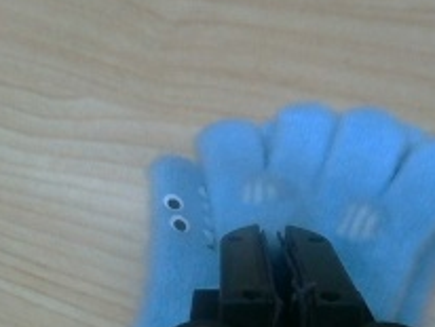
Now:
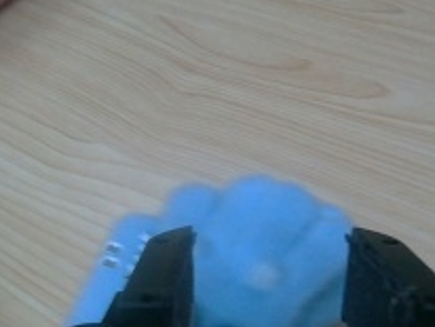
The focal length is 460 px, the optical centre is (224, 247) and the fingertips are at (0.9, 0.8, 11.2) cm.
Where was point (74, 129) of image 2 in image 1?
[50, 86]
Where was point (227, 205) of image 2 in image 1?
[284, 144]
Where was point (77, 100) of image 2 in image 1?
[42, 50]
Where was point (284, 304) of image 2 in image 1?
[397, 249]
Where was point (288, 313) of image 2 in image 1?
[404, 258]
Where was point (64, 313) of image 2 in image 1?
[108, 311]
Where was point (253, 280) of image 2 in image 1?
[351, 229]
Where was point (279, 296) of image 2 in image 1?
[386, 241]
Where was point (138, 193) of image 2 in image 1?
[152, 148]
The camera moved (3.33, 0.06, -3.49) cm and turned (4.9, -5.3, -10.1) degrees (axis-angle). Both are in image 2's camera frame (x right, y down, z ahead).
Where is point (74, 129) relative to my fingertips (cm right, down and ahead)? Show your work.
Same point in image 1: (50, 86)
Lens distortion: small
Without the rotation = (50, 86) rotated by (-4.9, 5.3, 10.1) degrees = (127, 110)
Disparity in x = 127 - 74 = 53 px
Pixels from centre = 127 - 224 = -97 px
Depth = (focal length * move right - pixels from centre * move ahead) / disparity = (460 * 3.33 - (-97) * (-3.49)) / 53 = (1531.8 - 338.53) / 53 = 1193.27 / 53 = 22.5 cm
Right of the camera = (x - centre x) * depth / focal length = (74 - 224) * 22.5 / 460 = -7.3 cm
Down from the camera = (y - centre y) * depth / focal length = (129 - 247) * 22.5 / 460 = -5.8 cm
From the fingertips = (right, down, depth) - fingertips = (-7.3, -5.8, 22.5) - (0.9, 0.8, 11.2) = (-8.2, -6.6, 11.3) cm
Would the fingertips close on that exact spot? no
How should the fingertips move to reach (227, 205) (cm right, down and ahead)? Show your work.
Same point in image 1: (284, 144)
Lens distortion: small
Without the rotation = (284, 144) rotated by (-4.9, 5.3, 10.1) degrees = (340, 199)
Disparity in x = 340 - 227 = 113 px
Pixels from centre = 340 - 224 = 116 px
Depth = (focal length * move right - pixels from centre * move ahead) / disparity = (460 * 3.33 - 116 * (-3.49)) / 113 = (1531.8 - (-404.84)) / 113 = 1936.64 / 113 = 17.1 cm
Right of the camera = (x - centre x) * depth / focal length = (227 - 224) * 17.1 / 460 = 0.1 cm
Down from the camera = (y - centre y) * depth / focal length = (205 - 247) * 17.1 / 460 = -1.6 cm
From the fingertips = (right, down, depth) - fingertips = (0.1, -1.6, 17.1) - (0.9, 0.8, 11.2) = (-0.8, -2.4, 5.9) cm
Would the fingertips close on that exact spot? no
